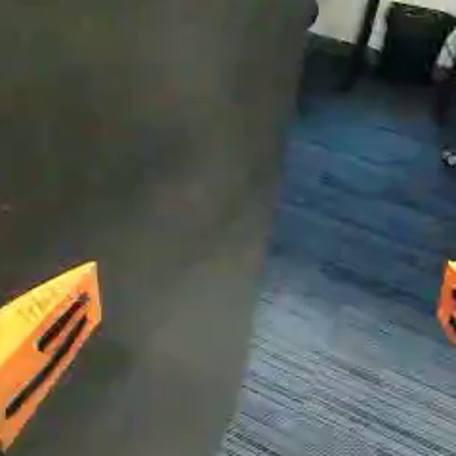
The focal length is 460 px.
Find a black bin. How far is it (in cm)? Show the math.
Position in the image: (418, 29)
Endpoints: (408, 81), (423, 8)
Apparent size = √((423 − 408)² + (81 − 8)²) = 75 px
Real size ≈ 40.0 cm
Depth = focal length × real size / apparent size = 460 × 40.0 / 75 = 245.3 cm
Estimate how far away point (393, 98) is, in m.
2.460
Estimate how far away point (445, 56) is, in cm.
271.7
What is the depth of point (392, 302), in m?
1.287
